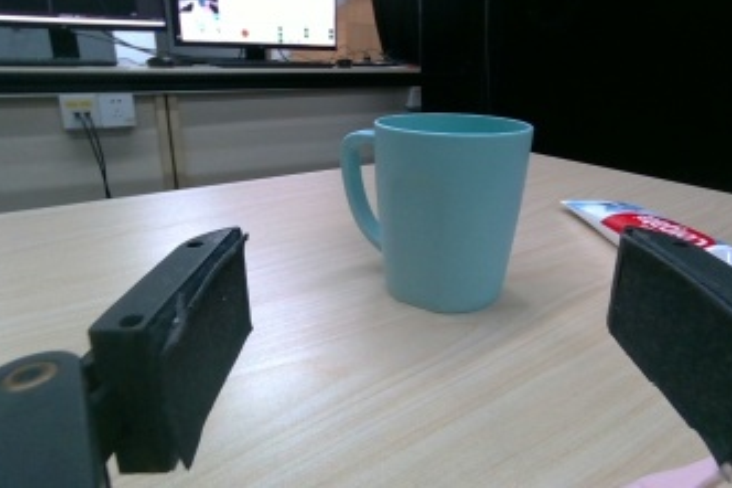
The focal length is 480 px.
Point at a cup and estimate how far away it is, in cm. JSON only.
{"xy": [450, 157], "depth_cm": 23.0}
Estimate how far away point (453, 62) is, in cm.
149.3
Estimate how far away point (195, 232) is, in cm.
38.3
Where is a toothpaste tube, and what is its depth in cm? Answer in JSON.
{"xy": [609, 217], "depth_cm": 37.0}
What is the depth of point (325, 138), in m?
1.682
